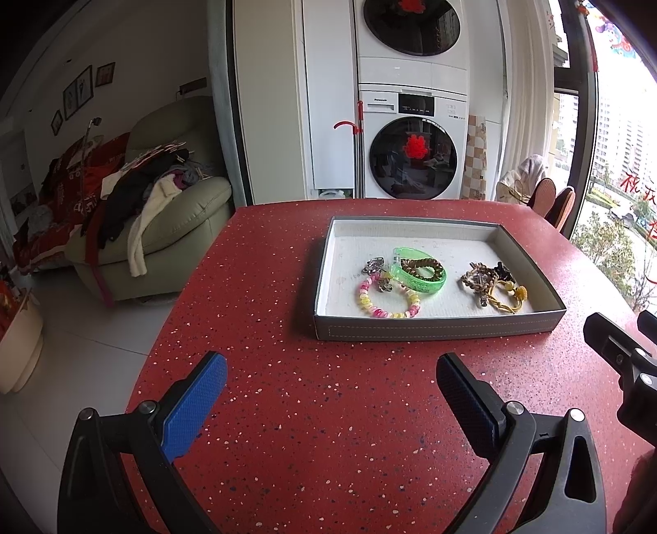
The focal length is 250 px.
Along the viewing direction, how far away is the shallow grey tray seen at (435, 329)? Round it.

22 cm

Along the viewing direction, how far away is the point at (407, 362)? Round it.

22 cm

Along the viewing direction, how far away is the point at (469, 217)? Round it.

45 cm

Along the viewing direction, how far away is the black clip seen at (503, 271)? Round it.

28 cm

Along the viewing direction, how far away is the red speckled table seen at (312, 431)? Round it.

17 cm

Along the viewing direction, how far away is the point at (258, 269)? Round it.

34 cm

